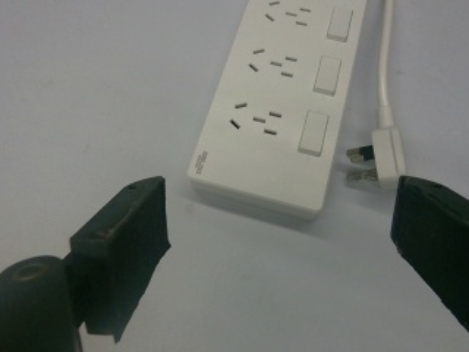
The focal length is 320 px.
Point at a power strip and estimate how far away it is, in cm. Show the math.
Position in the image: (264, 153)
Endpoints: (220, 82), (343, 111)
Apparent span = sqrt((343 - 220)**2 + (111 - 82)**2) = 126 px
True span ~ 8.3 cm
Depth = focal length * true span / apparent span = 320 * 8.3 / 126 = 21.1 cm
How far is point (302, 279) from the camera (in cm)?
19.9
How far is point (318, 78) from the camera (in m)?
0.21
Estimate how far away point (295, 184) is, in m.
0.19
